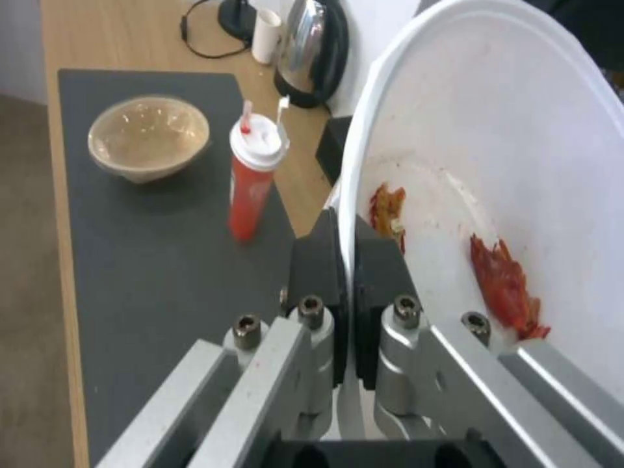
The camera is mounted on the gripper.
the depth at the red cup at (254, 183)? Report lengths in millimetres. 535 mm
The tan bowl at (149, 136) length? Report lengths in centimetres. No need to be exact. 22 cm
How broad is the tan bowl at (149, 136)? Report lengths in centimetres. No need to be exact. 16 cm
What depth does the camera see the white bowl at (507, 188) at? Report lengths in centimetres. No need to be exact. 22 cm
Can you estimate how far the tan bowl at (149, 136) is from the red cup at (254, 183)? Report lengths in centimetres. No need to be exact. 28 cm
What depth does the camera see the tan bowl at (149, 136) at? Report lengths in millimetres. 649 mm
